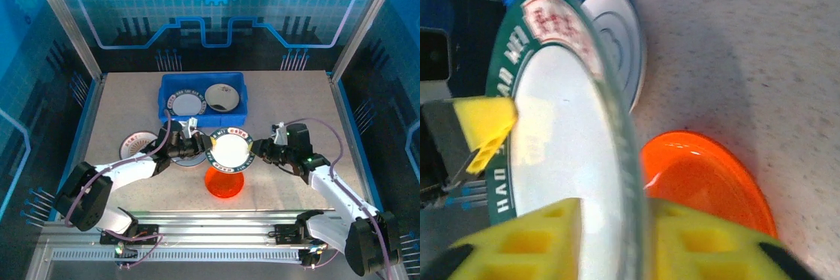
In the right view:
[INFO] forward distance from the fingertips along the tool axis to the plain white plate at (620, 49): 10.2 in
